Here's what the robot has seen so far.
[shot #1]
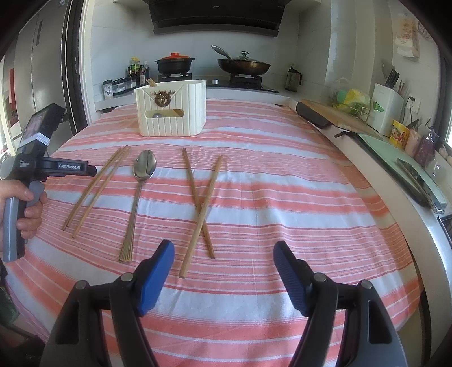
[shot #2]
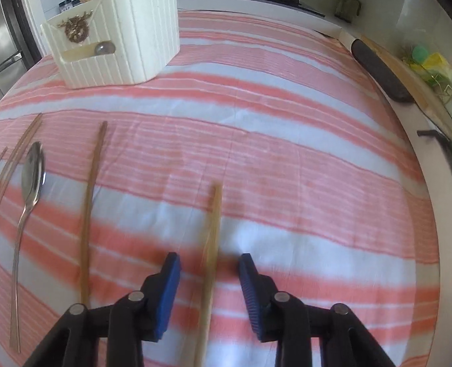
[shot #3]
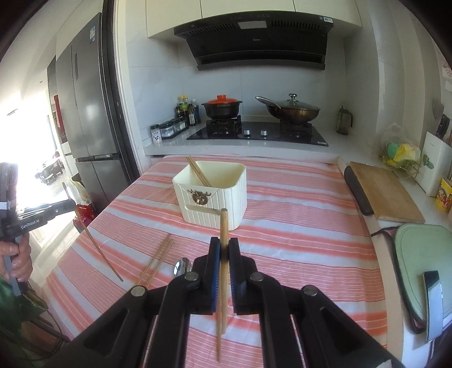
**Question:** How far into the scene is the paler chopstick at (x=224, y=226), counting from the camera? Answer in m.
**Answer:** 0.132m

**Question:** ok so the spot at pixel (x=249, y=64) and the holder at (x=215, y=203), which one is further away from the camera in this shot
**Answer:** the spot at pixel (x=249, y=64)

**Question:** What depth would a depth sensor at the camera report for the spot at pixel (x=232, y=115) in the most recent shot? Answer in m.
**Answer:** 0.966m

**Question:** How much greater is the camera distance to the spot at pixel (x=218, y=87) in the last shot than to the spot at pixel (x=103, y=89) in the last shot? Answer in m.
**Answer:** 0.431m

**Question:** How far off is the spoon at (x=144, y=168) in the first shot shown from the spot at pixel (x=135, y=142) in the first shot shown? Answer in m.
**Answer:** 0.157m

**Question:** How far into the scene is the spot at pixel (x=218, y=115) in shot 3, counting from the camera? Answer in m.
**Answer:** 0.947m

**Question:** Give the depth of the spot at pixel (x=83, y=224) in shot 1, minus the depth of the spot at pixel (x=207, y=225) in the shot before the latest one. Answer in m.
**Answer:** 0.048m

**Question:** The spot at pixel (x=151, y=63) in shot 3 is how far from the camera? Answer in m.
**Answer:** 0.791m

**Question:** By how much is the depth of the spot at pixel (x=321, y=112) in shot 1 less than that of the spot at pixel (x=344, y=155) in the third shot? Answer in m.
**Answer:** 0.158m

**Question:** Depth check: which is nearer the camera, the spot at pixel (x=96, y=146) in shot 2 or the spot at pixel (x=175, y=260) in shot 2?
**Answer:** the spot at pixel (x=175, y=260) in shot 2

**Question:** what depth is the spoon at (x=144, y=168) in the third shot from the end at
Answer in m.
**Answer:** 0.257m

